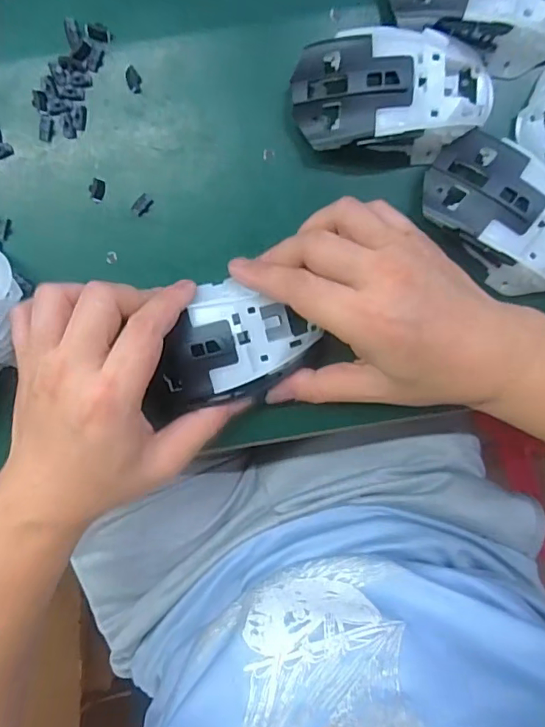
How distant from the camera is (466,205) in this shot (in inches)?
11.07

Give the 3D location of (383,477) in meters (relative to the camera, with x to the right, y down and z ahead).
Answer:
(0.093, 0.095, 0.406)

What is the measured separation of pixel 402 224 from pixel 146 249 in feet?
0.504

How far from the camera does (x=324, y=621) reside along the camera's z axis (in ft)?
0.969

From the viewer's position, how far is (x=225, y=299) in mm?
283

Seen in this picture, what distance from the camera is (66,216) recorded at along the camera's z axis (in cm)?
29.5

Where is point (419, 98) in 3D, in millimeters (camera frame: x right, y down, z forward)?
(80, -145, 266)

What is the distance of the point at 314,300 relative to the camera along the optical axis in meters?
0.256

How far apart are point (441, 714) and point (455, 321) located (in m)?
0.203

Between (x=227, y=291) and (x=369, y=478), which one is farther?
(x=369, y=478)

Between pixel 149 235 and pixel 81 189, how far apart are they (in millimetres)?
47

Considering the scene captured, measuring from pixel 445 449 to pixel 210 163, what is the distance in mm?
296

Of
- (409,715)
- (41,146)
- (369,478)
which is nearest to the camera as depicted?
(409,715)

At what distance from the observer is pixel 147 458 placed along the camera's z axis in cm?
27.5

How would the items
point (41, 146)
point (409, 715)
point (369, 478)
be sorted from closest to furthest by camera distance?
point (409, 715), point (41, 146), point (369, 478)

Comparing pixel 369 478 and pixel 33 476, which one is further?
pixel 369 478

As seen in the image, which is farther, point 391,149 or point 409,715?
point 391,149

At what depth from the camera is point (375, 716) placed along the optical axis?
260 mm

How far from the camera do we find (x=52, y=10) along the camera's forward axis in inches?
10.86

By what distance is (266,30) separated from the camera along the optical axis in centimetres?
28.6

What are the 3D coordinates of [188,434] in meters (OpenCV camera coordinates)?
(-0.049, 0.042, 0.285)

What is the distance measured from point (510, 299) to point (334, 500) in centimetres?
19.8

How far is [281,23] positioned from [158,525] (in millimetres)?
369
